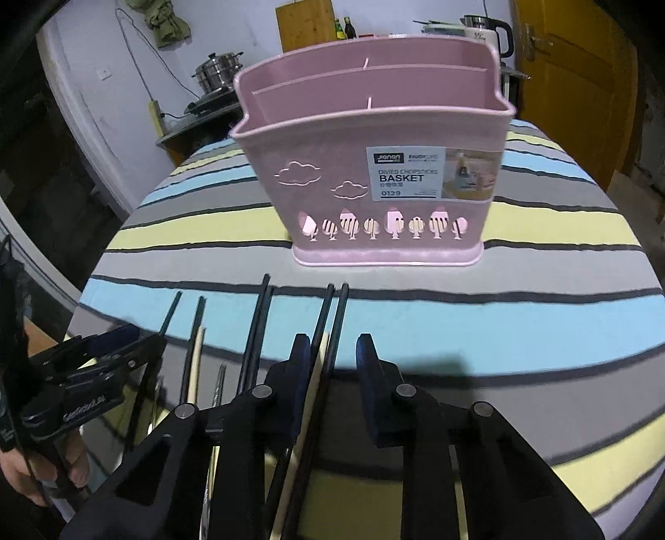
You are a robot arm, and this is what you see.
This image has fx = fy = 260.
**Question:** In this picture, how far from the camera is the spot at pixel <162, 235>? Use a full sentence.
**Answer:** The estimated depth of the spot at pixel <162, 235> from the camera is 27.1 cm.

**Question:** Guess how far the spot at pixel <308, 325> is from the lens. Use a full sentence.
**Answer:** From the viewpoint of this photo, the spot at pixel <308, 325> is 15.4 cm away.

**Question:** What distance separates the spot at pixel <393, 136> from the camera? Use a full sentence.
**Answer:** The camera sees the spot at pixel <393, 136> at a depth of 9.9 cm.

